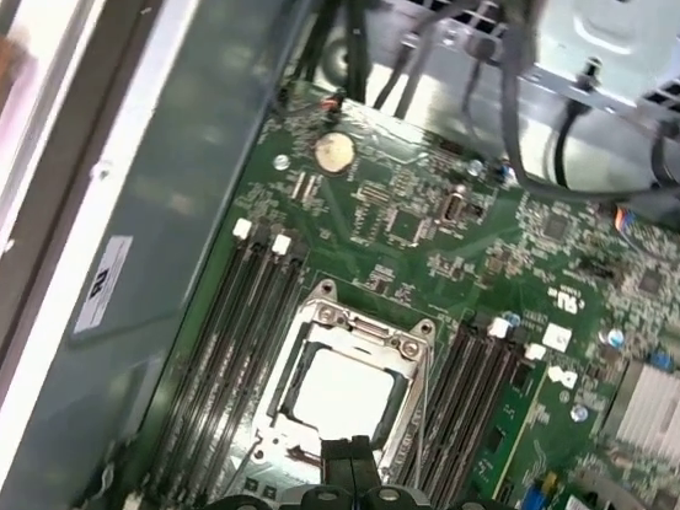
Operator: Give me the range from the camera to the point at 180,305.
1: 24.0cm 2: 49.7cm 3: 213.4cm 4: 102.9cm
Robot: 1: 24.0cm
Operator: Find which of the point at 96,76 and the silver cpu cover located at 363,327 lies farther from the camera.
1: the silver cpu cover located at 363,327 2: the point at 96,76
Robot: 1: the silver cpu cover located at 363,327
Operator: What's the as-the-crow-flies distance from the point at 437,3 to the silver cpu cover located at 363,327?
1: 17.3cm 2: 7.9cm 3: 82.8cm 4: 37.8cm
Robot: 1: 17.3cm
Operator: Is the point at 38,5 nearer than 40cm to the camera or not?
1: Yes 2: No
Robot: 1: Yes
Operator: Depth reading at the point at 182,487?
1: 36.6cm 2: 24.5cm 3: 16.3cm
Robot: 2: 24.5cm
